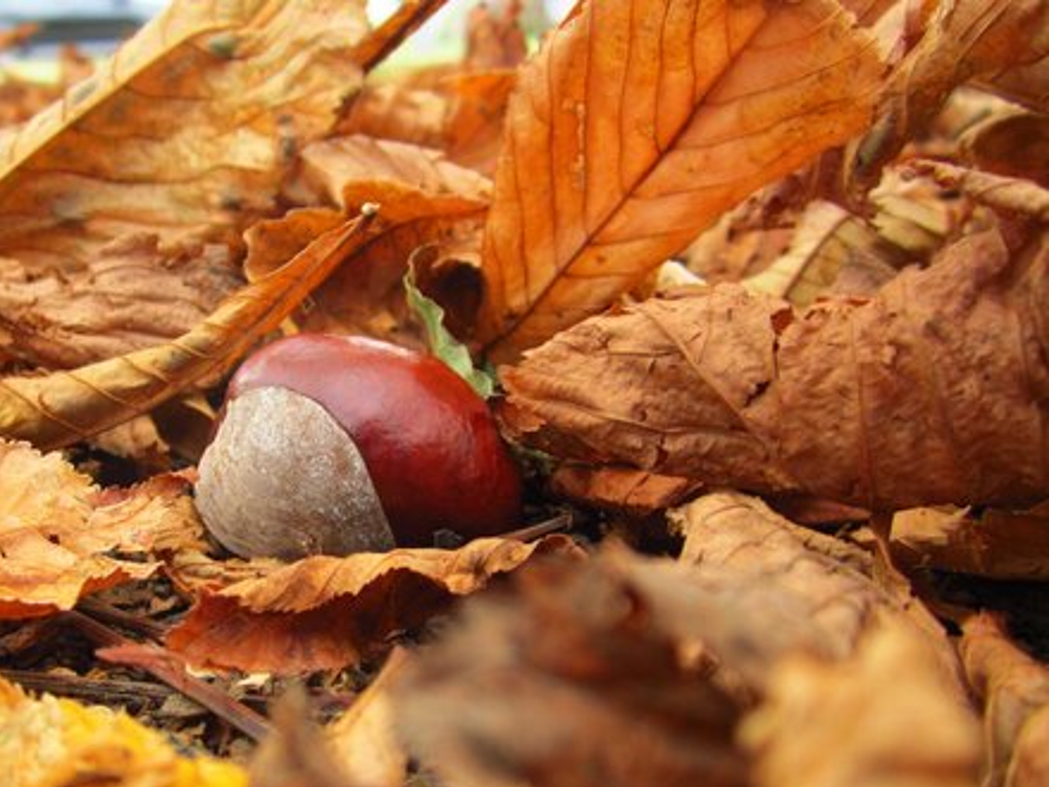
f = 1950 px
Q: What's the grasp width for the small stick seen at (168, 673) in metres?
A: 0.003 meters
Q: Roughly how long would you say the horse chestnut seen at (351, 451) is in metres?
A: 0.033 meters
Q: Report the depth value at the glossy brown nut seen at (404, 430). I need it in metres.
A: 0.208 meters
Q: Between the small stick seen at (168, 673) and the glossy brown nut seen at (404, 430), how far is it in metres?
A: 0.038 meters
